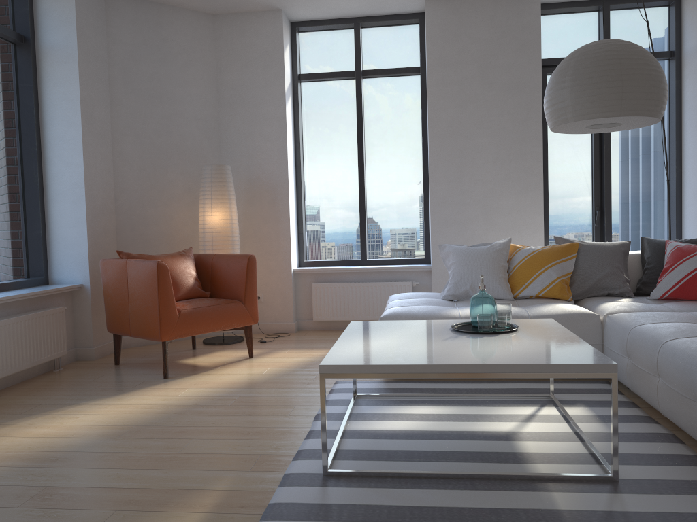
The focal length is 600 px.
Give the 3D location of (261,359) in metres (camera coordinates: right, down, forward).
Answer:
(-0.65, 0.74, 4.54)

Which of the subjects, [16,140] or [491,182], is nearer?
[16,140]

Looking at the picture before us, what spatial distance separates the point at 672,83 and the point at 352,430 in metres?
4.71

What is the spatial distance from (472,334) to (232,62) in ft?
12.9

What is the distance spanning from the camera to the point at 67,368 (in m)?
4.44

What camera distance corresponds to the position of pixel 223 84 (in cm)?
564

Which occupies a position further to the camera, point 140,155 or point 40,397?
point 140,155

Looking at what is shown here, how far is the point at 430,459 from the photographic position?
8.06ft

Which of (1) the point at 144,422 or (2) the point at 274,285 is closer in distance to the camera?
(1) the point at 144,422

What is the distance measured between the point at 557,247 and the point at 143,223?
3.42 meters

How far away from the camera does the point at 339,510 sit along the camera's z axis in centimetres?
203

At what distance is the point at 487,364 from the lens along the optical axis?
2226 mm

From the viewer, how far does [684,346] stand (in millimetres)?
2587

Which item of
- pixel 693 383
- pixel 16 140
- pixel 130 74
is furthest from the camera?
pixel 130 74

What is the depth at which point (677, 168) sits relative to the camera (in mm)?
5534

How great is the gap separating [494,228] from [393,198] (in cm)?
108

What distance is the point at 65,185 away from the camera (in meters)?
4.67

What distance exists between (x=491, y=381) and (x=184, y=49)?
13.0 feet

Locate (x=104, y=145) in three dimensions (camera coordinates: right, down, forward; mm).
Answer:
(-2004, -947, 4957)

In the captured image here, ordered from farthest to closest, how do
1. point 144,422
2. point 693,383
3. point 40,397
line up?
point 40,397, point 144,422, point 693,383

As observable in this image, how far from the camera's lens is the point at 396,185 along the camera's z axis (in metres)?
5.97

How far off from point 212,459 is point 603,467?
157 centimetres

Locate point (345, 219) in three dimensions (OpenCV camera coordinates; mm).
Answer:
(-31, -419, 6047)
